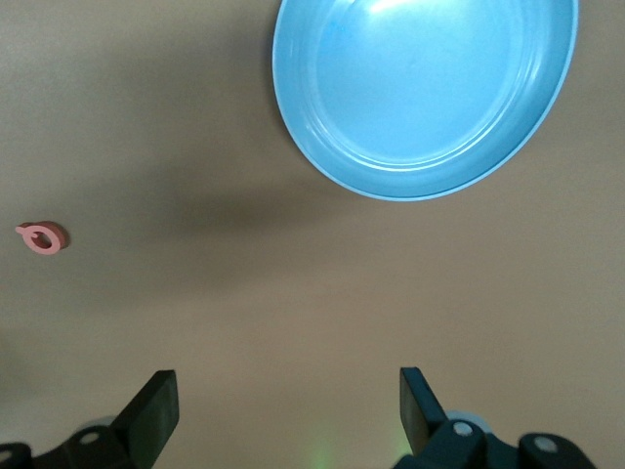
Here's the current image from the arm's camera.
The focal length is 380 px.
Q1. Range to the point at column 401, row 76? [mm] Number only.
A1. 273

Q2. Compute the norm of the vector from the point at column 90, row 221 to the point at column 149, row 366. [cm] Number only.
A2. 19.8

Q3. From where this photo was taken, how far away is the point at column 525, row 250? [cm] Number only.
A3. 35.6

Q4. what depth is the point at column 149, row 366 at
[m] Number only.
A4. 0.444

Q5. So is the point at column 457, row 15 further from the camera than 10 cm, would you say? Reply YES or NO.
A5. YES

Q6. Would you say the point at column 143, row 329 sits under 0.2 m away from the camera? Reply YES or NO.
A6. NO

